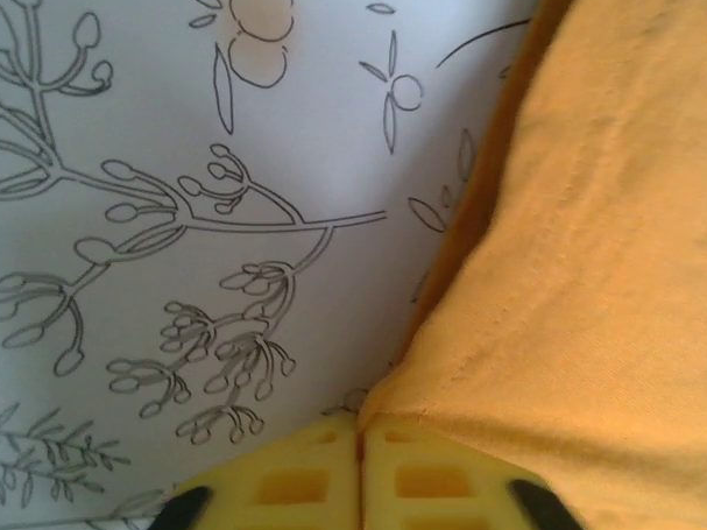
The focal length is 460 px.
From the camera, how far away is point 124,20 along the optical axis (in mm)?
67

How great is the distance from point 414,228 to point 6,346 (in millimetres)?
74

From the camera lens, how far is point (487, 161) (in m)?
0.095

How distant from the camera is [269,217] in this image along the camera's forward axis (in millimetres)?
82

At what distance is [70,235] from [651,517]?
6.34 inches

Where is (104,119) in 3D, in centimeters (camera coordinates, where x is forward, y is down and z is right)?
(6.9, -2.2, -3.8)

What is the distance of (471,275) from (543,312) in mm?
21

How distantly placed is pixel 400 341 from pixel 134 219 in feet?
0.189

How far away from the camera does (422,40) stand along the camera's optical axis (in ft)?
0.278

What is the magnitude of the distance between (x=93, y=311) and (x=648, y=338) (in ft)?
0.406

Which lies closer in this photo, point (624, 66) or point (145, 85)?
point (145, 85)

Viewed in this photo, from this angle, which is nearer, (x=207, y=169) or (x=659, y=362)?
(x=207, y=169)

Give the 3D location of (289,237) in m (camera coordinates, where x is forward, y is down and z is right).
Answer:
(0.084, -0.005, -0.012)

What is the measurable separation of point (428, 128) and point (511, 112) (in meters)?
0.020

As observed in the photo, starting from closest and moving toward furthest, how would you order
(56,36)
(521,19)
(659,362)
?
(56,36) → (521,19) → (659,362)

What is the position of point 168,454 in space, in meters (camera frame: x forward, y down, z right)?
(0.084, 0.036, -0.035)

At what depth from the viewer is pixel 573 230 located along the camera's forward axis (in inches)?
3.96

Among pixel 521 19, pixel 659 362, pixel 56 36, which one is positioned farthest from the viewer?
pixel 659 362

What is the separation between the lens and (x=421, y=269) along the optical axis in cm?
9.6

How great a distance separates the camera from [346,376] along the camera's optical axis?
9.5 cm

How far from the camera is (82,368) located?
7.5 cm

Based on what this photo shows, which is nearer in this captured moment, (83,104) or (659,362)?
(83,104)

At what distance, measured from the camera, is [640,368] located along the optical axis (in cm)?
11.4
